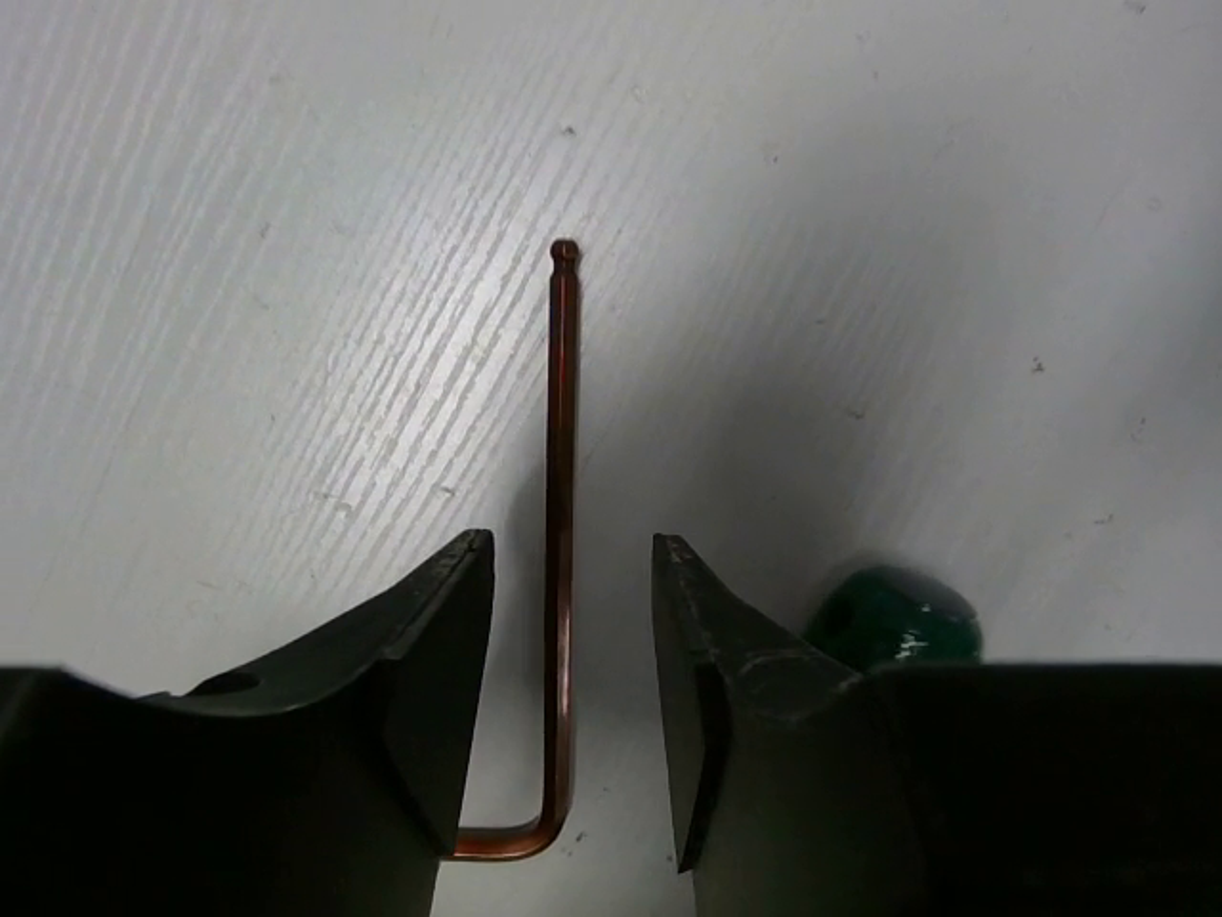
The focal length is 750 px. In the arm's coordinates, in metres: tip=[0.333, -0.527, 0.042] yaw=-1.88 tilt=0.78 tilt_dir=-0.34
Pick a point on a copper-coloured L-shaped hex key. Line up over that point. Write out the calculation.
Copper-coloured L-shaped hex key: at (564, 423)
Going straight down, the gripper lands at: (571, 531)
Error right in the image ≈ -0.002 m
Error up in the image ≈ 0.025 m
Image right, in the arm's axes = (cos(yaw), sin(yaw)) = (cos(-1.88), sin(-1.88)) = (-0.304, -0.953)
Image up, in the arm's axes = (-sin(yaw), cos(yaw)) = (0.953, -0.304)
Move = error right × image right + error up × image up = -0.002 × (-0.304, -0.953) + 0.025 × (0.953, -0.304) = (0.024, -0.006) m
New position = tip + move = (0.333, -0.527) + (0.024, -0.006) = (0.357, -0.533) m
Distance to move = √(0.024² + (-0.006)²) = 0.025 m
Lined up to begin with (within 0.02 m)? 0.025 ≥ 0.02, so no
